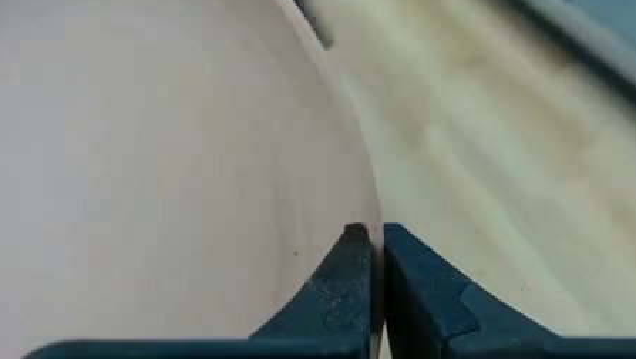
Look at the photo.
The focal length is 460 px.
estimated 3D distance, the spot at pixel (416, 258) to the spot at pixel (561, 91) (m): 0.417
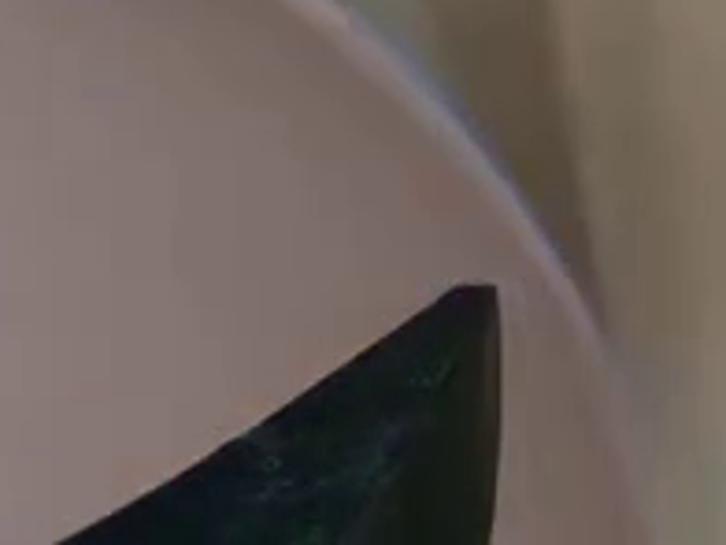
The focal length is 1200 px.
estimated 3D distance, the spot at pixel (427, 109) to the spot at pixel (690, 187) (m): 0.036
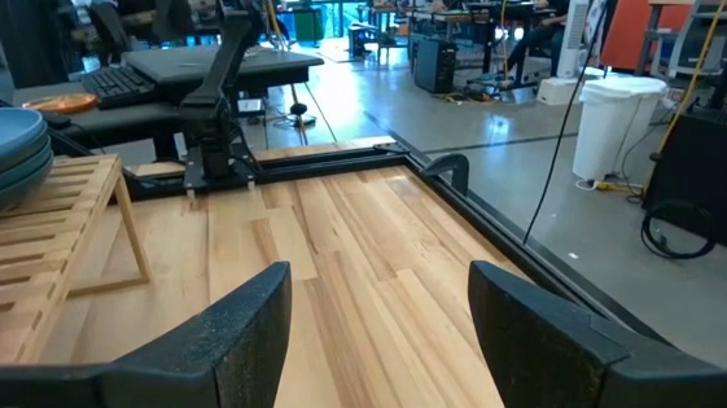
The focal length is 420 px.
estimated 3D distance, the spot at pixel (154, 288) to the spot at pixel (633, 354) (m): 0.550
